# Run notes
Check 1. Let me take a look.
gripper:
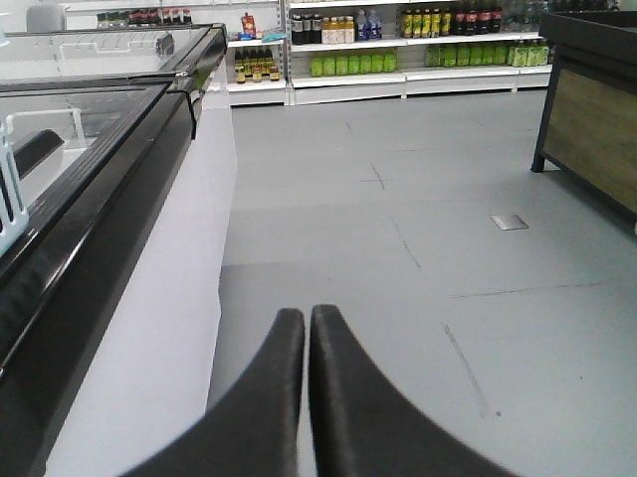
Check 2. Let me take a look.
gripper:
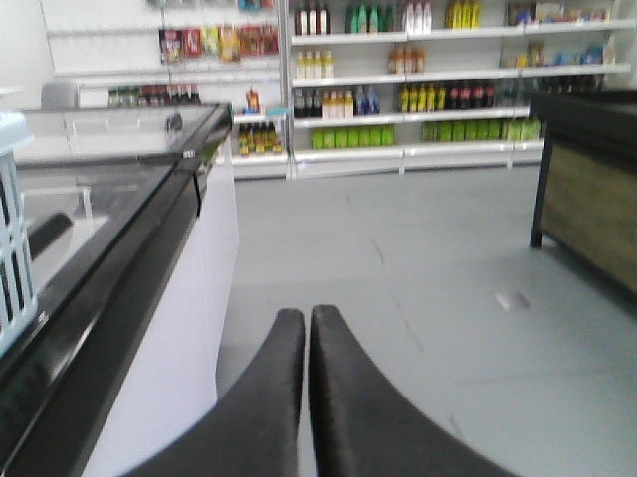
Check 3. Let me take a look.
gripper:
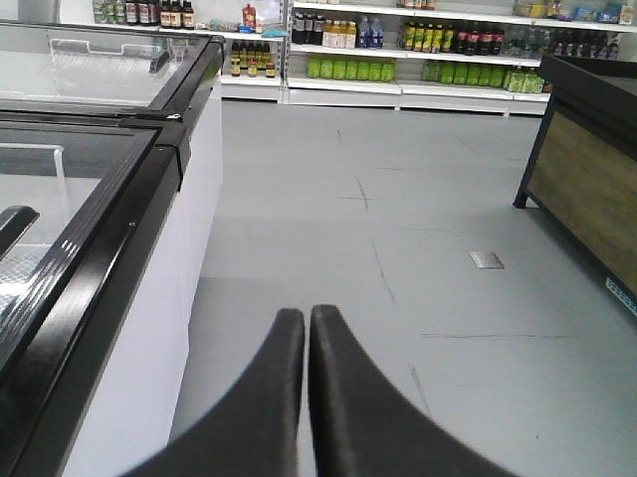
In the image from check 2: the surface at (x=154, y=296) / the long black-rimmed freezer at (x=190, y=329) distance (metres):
0.30
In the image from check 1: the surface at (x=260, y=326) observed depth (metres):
1.55
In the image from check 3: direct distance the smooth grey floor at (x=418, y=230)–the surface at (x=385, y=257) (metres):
0.31
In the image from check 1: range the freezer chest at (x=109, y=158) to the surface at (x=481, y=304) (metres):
1.36
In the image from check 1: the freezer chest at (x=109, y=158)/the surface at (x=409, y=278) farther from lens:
surface at (x=409, y=278)
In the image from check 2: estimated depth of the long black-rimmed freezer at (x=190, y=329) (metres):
0.83
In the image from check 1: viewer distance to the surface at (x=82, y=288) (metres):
0.35
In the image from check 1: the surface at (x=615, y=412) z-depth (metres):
1.21
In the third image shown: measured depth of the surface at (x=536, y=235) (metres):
2.32
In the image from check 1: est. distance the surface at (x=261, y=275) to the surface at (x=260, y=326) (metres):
0.28
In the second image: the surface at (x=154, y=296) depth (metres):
0.55
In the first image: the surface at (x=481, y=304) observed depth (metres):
1.60
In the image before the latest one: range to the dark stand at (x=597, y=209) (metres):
2.04
